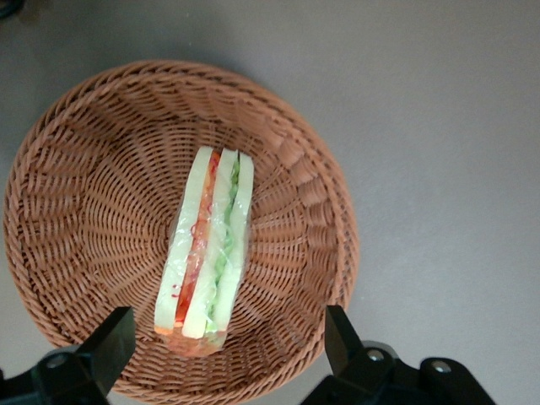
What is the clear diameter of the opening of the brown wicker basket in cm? 27.0 centimetres.
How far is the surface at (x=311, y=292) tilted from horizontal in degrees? 66 deg.
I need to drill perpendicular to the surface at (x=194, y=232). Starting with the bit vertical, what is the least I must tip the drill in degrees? 49 deg.
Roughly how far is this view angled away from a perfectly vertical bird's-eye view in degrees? 11 deg.
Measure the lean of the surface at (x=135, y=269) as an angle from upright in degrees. 85 deg.
